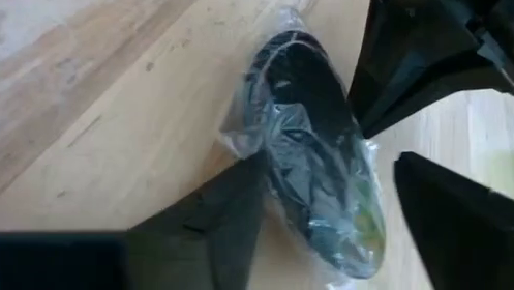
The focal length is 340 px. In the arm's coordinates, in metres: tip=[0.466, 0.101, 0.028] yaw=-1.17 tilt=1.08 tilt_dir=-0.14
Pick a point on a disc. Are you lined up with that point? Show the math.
Disc: pixel (310, 161)
Going straight down, the gripper lands at: (313, 167)
Gap right in the picture ≈ -0.001 m
Gap up in the picture ≈ 0.003 m
Picture right, in the arm's axes = (cos(yaw), sin(yaw)) = (cos(-1.17), sin(-1.17)) = (0.390, -0.921)
Picture up, in the arm's axes = (-sin(yaw), cos(yaw)) = (0.921, 0.390)
Move = gap right * picture right + gap up * picture up = -0.001 * (0.390, -0.921) + 0.003 * (0.921, 0.390) = (0.002, 0.002) m
New position = tip + move = (0.466, 0.101) + (0.002, 0.002) = (0.468, 0.103) m
Distance to move = sqrt(0.002^2 + 0.002^2) = 0.003 m
Lined up (within 0.02 m)? 0.003 < 0.02, so yes
